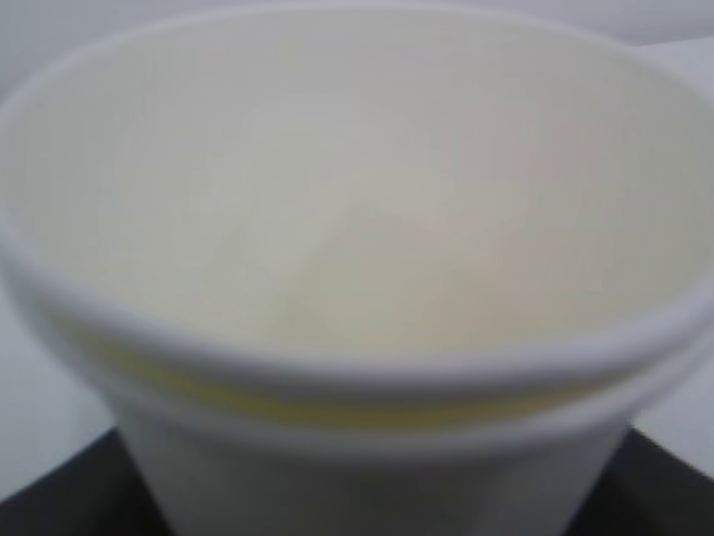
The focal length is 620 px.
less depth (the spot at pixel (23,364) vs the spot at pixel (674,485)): The spot at pixel (674,485).
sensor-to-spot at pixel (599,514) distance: 9 centimeters.
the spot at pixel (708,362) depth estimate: 16 centimeters.
